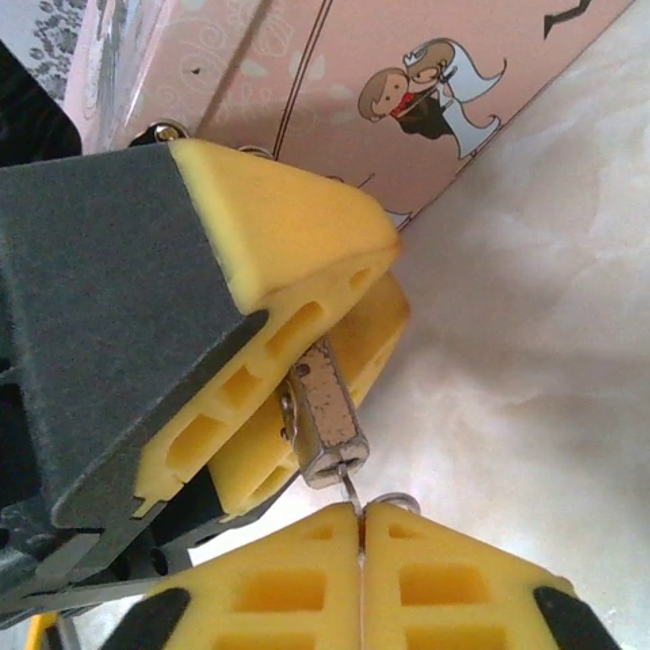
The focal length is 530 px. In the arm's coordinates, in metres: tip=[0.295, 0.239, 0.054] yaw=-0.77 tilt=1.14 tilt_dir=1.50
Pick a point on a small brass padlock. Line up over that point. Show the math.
Small brass padlock: pixel (327, 410)
Going straight down, the gripper lands at: (361, 532)
Gap right in the picture ≈ 0.006 m, ignoring height (the point only appears left of the landing spot because of the viewpoint)
Gap up in the picture ≈ 0.020 m
Picture right, in the arm's axes = (cos(yaw), sin(yaw)) = (cos(-0.77), sin(-0.77)) = (0.718, -0.696)
Picture up, in the arm's axes = (-sin(yaw), cos(yaw)) = (0.696, 0.718)
Move = gap right · picture right + gap up · picture up = 0.006 · (0.718, -0.696) + 0.020 · (0.696, 0.718) = (0.018, 0.010) m
Target = tip + move = (0.295, 0.239) + (0.018, 0.010) = (0.313, 0.249) m
Length of the move = √(0.018² + 0.010²) = 0.021 m
Lined up before moving (within 0.02 m)? 0.021 ≥ 0.02, so no
